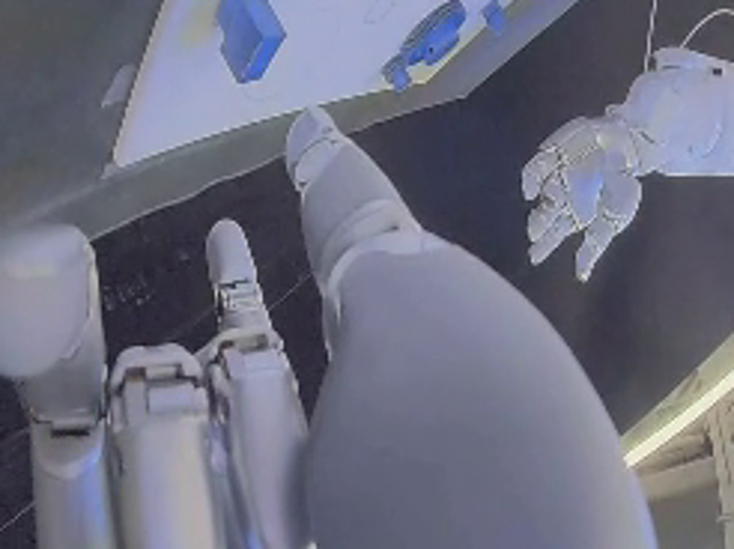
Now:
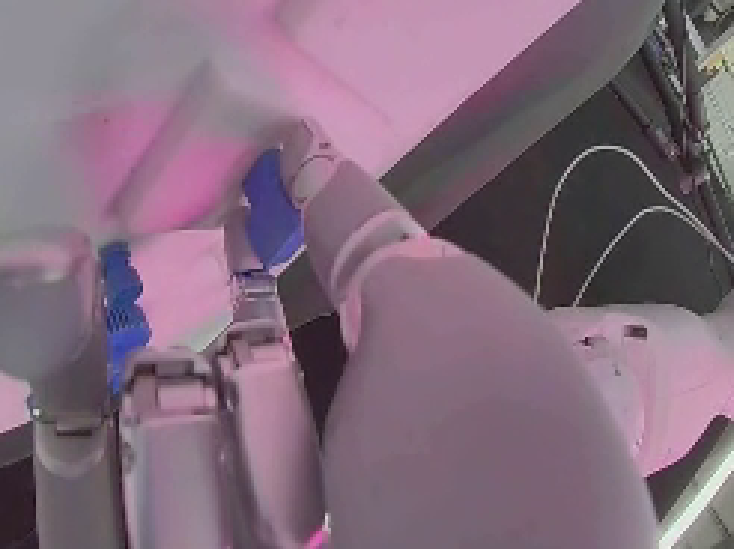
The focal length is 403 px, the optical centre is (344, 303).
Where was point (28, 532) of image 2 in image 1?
[211, 301]
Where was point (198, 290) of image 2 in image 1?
[474, 9]
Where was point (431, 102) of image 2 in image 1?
out of view
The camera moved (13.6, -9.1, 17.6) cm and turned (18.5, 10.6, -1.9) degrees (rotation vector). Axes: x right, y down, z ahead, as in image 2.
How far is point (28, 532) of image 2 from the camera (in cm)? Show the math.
In image 1: (211, 301)
Lens distortion: too large to triangulate
Depth by eye ≈ 54.3 cm
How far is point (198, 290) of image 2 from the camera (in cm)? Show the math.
In image 1: (474, 9)
Lens distortion: too large to triangulate
Depth by eye ≈ 20.9 cm
